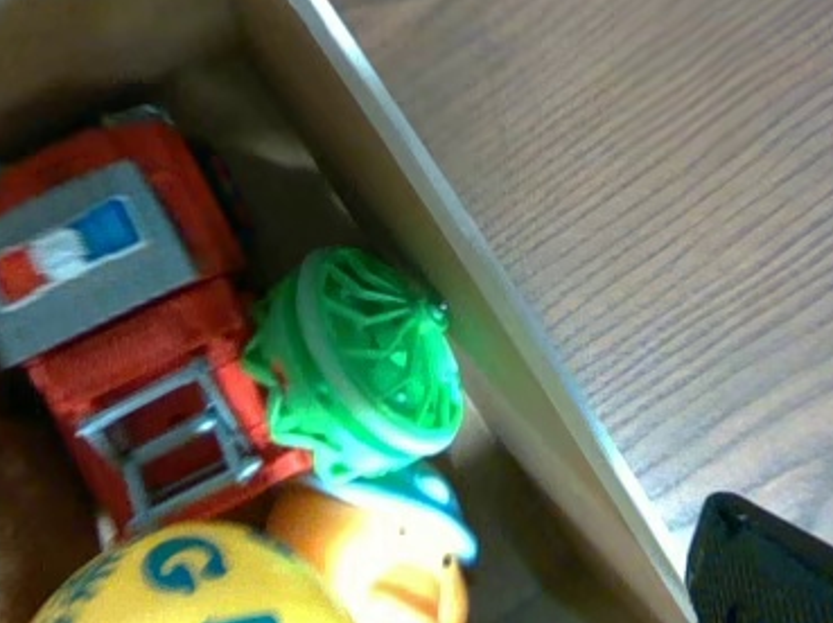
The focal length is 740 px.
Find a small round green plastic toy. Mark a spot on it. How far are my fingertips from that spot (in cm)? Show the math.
Where the fingertips would meet: pixel (324, 533), depth ≈ 9.5 cm
Small round green plastic toy: pixel (348, 355), depth ≈ 14.3 cm
Ahead = object depth − fingertip depth = 14.3 − 9.5 = 4.8 cm
Right of the fingertips ≈ 0.4 cm
Down from the fingertips ≈ -1.8 cm
Distance = √(ahead² + right² + down²) = √(4.8² + 0.4² + (-1.8)²) = 5.1 cm
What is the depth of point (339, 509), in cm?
15.8
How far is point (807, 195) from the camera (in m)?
0.222
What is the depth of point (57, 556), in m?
0.147
